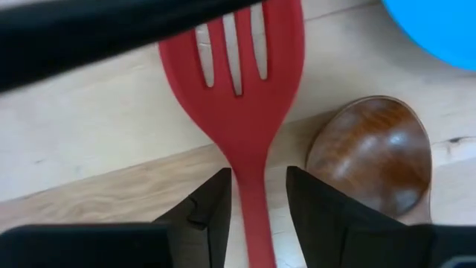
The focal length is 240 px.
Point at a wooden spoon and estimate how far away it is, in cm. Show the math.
Position in the image: (372, 152)
Endpoints: (325, 124), (431, 177)
Size in pixels = sqrt((431 - 325)^2 + (177 - 124)^2) = 119 px
Physical size: about 5.7 cm
Depth = focal length * physical size / size in pixels = 240 * 5.7 / 119 = 11.5 cm
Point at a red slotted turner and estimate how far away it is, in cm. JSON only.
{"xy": [238, 100], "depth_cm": 10.4}
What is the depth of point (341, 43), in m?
0.11
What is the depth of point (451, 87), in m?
0.12
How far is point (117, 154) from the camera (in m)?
0.12
